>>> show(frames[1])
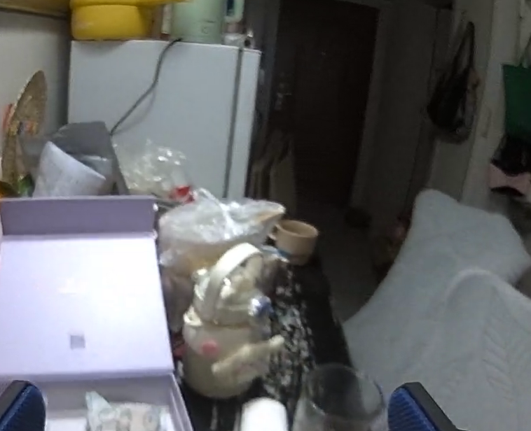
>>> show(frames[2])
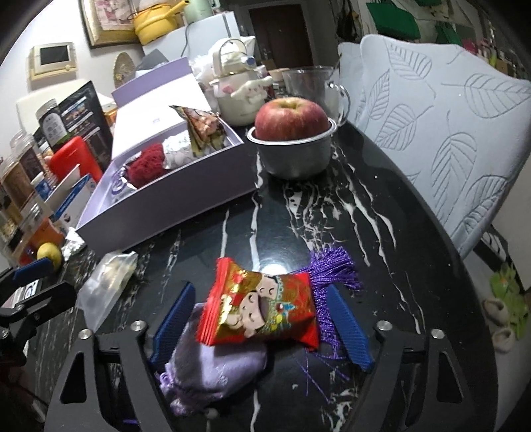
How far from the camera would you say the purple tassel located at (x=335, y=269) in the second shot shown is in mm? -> In camera coordinates, the purple tassel located at (x=335, y=269) in the second shot shown has a depth of 136 millimetres.
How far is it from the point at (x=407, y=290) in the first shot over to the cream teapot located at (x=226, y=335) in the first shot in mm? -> A straight line from the point at (x=407, y=290) in the first shot to the cream teapot located at (x=226, y=335) in the first shot would be 606 millimetres long.
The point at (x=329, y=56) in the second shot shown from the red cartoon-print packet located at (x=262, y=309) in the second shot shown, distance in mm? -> From the point at (x=329, y=56) in the second shot shown to the red cartoon-print packet located at (x=262, y=309) in the second shot shown it is 3567 millimetres.
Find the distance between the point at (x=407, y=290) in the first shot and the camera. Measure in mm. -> Looking through the camera, the point at (x=407, y=290) in the first shot is about 950 millimetres away.
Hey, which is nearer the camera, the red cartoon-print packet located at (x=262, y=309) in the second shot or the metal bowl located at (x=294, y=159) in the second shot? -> In the depth comparison of the red cartoon-print packet located at (x=262, y=309) in the second shot and the metal bowl located at (x=294, y=159) in the second shot, the closer one is the red cartoon-print packet.
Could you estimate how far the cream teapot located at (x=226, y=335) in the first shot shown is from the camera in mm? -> The cream teapot located at (x=226, y=335) in the first shot shown sits 474 millimetres from the camera.
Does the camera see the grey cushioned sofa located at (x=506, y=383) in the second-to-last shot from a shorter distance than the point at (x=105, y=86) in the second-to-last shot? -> Yes
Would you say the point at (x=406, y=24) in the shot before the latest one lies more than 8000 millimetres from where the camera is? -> No
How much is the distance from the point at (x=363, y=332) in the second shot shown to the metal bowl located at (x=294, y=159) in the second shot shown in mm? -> A string stretched from the point at (x=363, y=332) in the second shot shown to the metal bowl located at (x=294, y=159) in the second shot shown would measure 163 millimetres.
